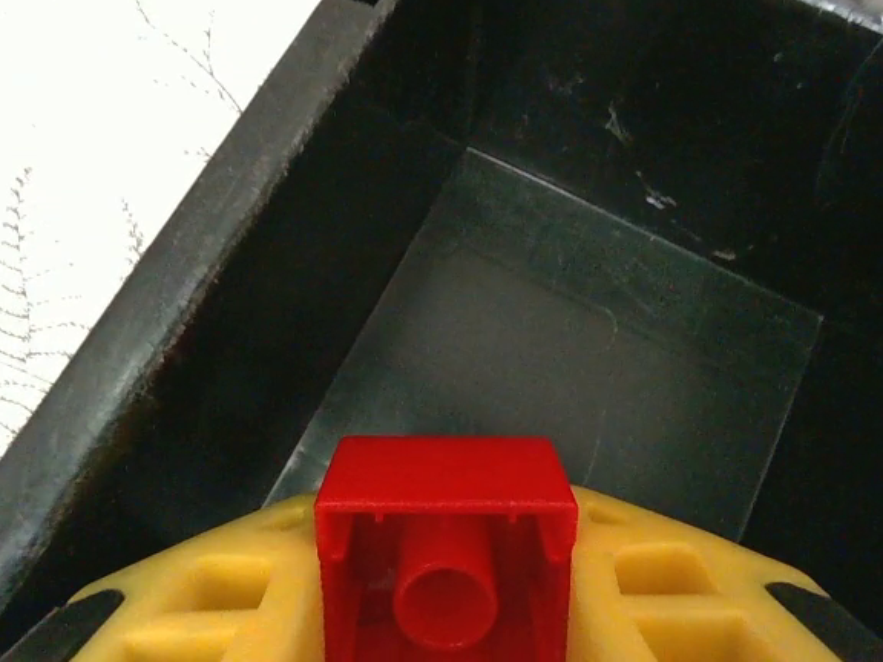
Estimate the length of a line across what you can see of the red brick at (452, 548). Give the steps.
Physical span ≈ 3.1 cm
Endpoints: (318, 548), (572, 548)
Span in the image = 572 − 318 = 254 px
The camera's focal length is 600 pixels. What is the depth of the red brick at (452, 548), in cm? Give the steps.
Depth = focal length × physical span ÷ span in the image = 600 × 3.1 ÷ 254 = 7.3 cm
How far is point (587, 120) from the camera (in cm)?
13.0
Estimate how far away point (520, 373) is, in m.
0.141
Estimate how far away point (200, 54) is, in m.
0.169
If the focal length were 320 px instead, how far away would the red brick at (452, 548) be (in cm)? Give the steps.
Depth = focal length × physical span ÷ span in the image = 320 × 3.1 ÷ 254 = 3.9 cm
